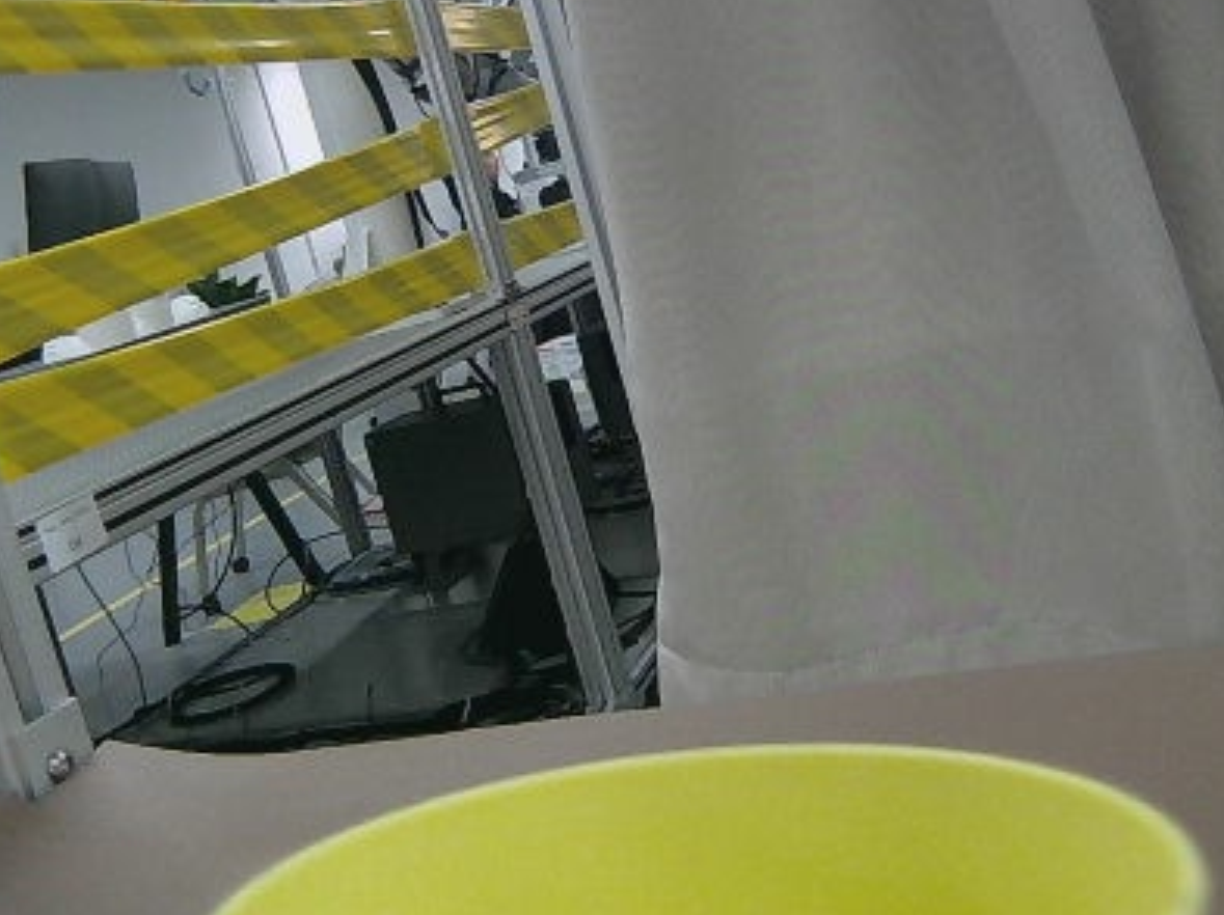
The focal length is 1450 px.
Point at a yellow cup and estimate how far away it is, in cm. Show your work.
Position in the image: (761, 891)
Opposite edges: (232, 896), (1206, 896)
Size in pixels = 1206 − 232 = 974 px
Actual size ≈ 9.1 cm
Depth = focal length × actual size ÷ size in pixels = 1450 × 9.1 ÷ 974 = 13.5 cm
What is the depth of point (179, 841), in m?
0.39
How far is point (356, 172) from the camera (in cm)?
202.4
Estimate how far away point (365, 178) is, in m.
2.05
